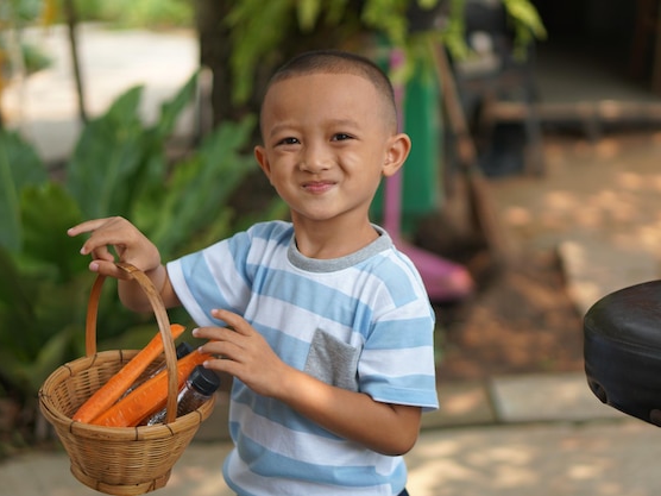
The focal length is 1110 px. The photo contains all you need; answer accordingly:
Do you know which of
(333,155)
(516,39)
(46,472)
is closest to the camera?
(333,155)

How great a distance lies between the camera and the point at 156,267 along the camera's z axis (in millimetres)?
2154

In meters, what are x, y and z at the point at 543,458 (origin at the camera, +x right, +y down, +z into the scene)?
(0.82, 0.81, 4.29)

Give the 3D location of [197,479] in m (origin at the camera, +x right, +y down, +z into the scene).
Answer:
(-0.49, 0.86, 4.14)

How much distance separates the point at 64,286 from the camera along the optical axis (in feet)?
13.5

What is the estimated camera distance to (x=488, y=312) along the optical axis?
620cm

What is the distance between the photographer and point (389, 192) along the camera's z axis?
20.2 ft

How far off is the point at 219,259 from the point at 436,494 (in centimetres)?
213

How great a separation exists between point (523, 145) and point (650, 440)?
440 centimetres

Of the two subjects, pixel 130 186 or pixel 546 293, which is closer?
pixel 130 186

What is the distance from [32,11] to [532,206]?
4.08m

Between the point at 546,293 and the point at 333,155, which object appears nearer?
the point at 333,155

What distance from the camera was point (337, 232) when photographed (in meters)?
2.01

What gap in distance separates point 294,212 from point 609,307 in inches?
24.9

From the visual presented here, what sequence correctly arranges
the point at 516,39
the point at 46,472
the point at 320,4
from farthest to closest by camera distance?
the point at 516,39 > the point at 320,4 > the point at 46,472

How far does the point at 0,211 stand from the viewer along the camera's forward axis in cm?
480

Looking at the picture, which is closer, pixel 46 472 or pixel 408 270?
pixel 408 270

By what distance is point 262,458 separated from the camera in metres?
2.03

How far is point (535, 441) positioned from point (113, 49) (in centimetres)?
1227

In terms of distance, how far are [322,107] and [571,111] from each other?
747 centimetres

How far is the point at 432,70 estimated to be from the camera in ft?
19.5

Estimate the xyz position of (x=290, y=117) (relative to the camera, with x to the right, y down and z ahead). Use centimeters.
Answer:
(-7, -22, 192)

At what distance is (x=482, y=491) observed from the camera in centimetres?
406
